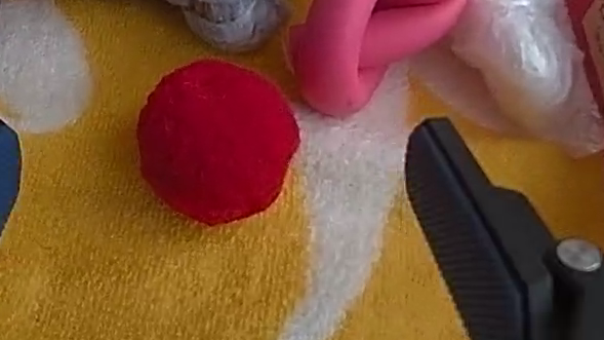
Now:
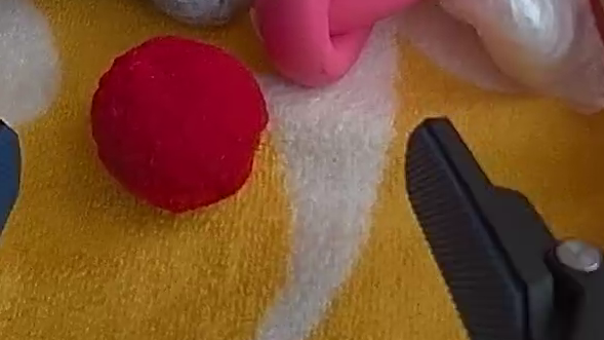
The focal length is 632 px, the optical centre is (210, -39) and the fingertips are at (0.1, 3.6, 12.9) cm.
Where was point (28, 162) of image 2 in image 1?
[52, 168]
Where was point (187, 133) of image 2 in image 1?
[238, 151]
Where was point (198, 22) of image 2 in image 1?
[230, 47]
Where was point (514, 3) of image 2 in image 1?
[524, 53]
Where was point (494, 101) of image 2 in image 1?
[494, 140]
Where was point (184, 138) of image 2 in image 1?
[234, 156]
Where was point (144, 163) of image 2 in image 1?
[192, 177]
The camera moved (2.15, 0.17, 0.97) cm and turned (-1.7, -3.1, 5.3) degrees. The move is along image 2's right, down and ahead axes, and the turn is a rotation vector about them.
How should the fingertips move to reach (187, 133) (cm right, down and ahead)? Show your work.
Same point in image 1: (238, 151)
Lens distortion: small
Without the rotation = (238, 151) rotated by (1.7, 3.1, -5.3) degrees = (288, 127)
Disparity in x = 288 − 187 = 101 px
Pixels from centre = 288 − 210 = 78 px
Depth = (focal length × move right − pixels from centre × move ahead) ÷ disparity = (632 × 2.15 − 78 × 0.97) ÷ 101 = (1358.8 − 75.66) ÷ 101 = 1283.14 ÷ 101 = 12.7 cm
Right of the camera = (x − centre x) × depth ÷ focal length = (187 − 210) × 12.7 ÷ 632 = -0.5 cm
Down from the camera = (y − centre y) × depth ÷ focal length = (133 − (-39)) × 12.7 ÷ 632 = 3.5 cm
From the fingertips = (right, down, depth) − fingertips = (-0.5, 3.5, 12.7) − (0.1, 3.6, 12.9) = (-0.6, -0.1, -0.2) cm
Would the fingertips close on that exact spot? yes
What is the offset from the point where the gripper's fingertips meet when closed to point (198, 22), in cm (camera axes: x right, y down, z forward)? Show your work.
Same point in image 1: (230, 47)
Lens distortion: small
Without the rotation = (230, 47) rotated by (1.7, 3.1, -5.3) degrees = (271, 24)
Disparity in x = 271 − 198 = 73 px
Pixels from centre = 271 − 210 = 61 px
Depth = (focal length × move right − pixels from centre × move ahead) ÷ disparity = (632 × 2.15 − 61 × 0.97) ÷ 73 = (1358.8 − 59.17) ÷ 73 = 1299.63 ÷ 73 = 17.8 cm
Right of the camera = (x − centre x) × depth ÷ focal length = (198 − 210) × 17.8 ÷ 632 = -0.3 cm
Down from the camera = (y − centre y) × depth ÷ focal length = (22 − (-39)) × 17.8 ÷ 632 = 1.7 cm
From the fingertips = (right, down, depth) − fingertips = (-0.3, 1.7, 17.8) − (0.1, 3.6, 12.9) = (-0.4, -1.9, 4.9) cm
Would the fingertips close on that exact spot? no
